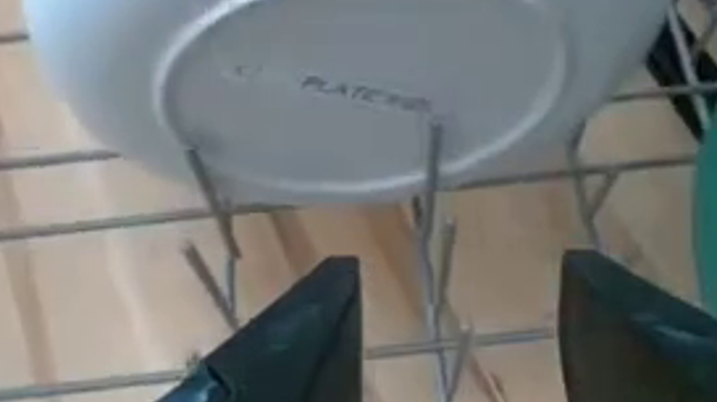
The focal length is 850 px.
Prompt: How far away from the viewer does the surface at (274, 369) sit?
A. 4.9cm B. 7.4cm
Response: B

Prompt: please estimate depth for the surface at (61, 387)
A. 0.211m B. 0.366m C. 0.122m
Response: B

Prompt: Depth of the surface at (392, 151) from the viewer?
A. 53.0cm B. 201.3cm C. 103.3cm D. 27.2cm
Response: D

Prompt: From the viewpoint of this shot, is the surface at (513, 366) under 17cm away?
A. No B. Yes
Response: A

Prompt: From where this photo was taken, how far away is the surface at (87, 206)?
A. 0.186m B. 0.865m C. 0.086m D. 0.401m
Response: D

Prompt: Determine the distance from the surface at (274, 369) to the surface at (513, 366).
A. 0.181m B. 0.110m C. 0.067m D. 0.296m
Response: D

